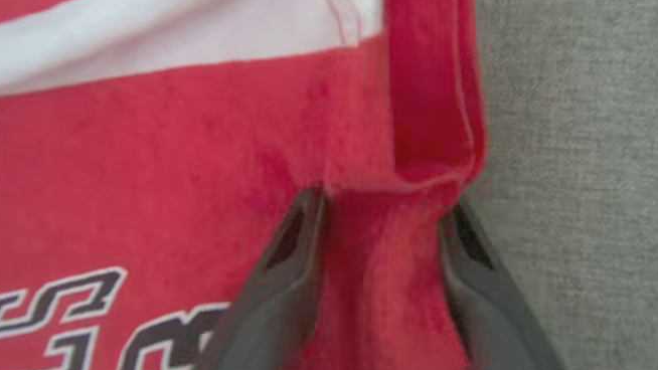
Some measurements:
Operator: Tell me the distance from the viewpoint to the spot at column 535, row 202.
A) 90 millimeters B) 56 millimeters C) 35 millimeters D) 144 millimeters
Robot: A)
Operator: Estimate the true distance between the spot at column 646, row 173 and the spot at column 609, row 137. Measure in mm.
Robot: 10 millimeters
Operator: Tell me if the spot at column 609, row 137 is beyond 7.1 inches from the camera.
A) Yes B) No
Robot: B)
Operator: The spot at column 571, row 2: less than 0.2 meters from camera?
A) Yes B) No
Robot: A)
